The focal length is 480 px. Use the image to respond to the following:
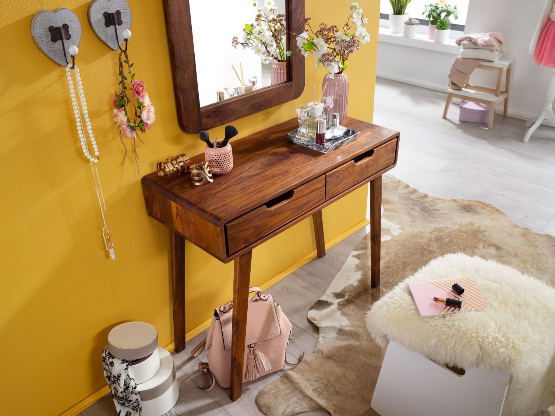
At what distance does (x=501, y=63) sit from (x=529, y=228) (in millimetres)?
1770

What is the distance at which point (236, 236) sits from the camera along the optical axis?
1.42 meters

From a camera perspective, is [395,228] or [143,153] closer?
[143,153]

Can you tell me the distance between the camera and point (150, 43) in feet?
4.72

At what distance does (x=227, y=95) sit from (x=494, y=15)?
11.1ft

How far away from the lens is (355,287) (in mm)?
2302

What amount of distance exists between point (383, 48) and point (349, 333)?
3.99m

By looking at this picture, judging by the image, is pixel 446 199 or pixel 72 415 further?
pixel 446 199

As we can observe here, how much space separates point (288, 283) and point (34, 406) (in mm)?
1181

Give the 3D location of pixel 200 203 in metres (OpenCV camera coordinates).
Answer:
(-0.23, -0.01, 1.43)

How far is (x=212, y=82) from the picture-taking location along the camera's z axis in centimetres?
161

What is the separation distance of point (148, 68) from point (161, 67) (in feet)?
0.14

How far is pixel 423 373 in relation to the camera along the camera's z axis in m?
1.53

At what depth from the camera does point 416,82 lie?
5027 millimetres

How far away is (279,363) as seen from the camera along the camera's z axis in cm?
186

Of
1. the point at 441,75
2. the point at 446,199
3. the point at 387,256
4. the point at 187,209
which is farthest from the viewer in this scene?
the point at 441,75

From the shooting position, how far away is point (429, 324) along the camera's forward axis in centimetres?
147

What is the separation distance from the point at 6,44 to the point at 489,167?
311 centimetres

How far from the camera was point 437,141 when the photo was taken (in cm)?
379

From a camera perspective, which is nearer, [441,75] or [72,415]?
[72,415]

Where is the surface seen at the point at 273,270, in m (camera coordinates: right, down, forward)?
(-0.02, 0.31, 2.34)

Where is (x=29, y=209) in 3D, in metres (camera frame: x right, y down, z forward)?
(-0.72, 0.01, 1.38)

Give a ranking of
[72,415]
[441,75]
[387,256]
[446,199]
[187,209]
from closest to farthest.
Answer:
[187,209], [72,415], [387,256], [446,199], [441,75]
